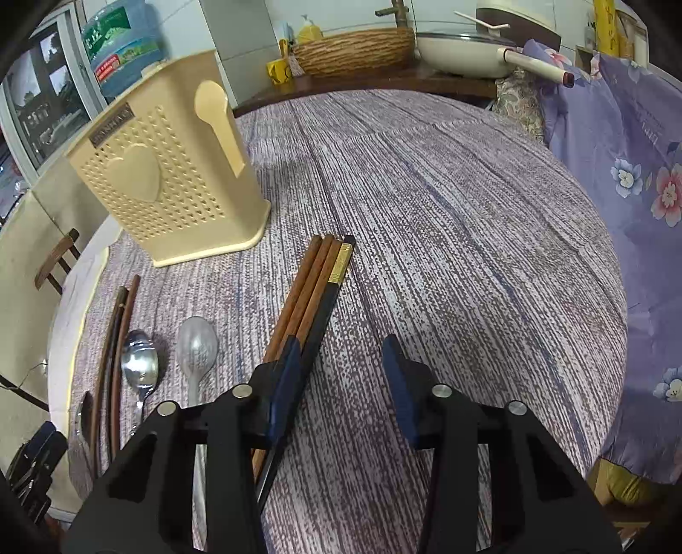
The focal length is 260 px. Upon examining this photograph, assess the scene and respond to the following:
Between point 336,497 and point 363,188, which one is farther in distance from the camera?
point 363,188

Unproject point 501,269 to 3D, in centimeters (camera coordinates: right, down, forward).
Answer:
(10.1, -0.3, 14.5)

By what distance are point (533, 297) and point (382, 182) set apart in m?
0.157

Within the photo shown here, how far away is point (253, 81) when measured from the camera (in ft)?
2.424

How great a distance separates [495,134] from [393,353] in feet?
1.034

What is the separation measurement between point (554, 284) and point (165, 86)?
10.32 inches

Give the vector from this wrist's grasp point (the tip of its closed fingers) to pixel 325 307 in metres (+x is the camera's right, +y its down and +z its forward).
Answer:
(-0.011, -0.018, 0.023)

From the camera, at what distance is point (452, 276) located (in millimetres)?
150

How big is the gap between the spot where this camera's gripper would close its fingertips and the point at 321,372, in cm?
1.9

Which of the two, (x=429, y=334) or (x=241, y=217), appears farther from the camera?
(x=241, y=217)

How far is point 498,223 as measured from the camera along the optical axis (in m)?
0.169

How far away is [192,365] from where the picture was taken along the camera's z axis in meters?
0.141

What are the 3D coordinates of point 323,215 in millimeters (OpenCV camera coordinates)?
(-15, -48, 208)

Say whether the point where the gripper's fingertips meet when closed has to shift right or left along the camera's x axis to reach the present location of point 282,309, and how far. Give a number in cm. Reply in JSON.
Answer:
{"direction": "left", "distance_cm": 3.8}

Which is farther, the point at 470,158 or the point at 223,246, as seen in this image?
the point at 470,158

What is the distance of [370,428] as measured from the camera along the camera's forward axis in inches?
4.28

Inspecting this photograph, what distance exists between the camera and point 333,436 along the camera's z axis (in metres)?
0.109

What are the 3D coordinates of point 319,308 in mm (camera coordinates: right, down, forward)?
(-13, 19, 152)

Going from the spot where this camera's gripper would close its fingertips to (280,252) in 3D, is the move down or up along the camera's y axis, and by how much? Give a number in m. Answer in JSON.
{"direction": "up", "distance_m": 0.053}

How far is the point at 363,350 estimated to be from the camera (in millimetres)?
134

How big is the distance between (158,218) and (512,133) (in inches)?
16.13

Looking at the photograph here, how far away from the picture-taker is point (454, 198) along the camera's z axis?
0.625 feet

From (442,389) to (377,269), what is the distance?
99 mm

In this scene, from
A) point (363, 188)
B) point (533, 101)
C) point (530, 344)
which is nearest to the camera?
point (530, 344)

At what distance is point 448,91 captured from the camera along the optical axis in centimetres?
48.7

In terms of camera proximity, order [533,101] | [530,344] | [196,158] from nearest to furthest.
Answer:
[530,344] → [196,158] → [533,101]

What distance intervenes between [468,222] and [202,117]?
7.66 inches
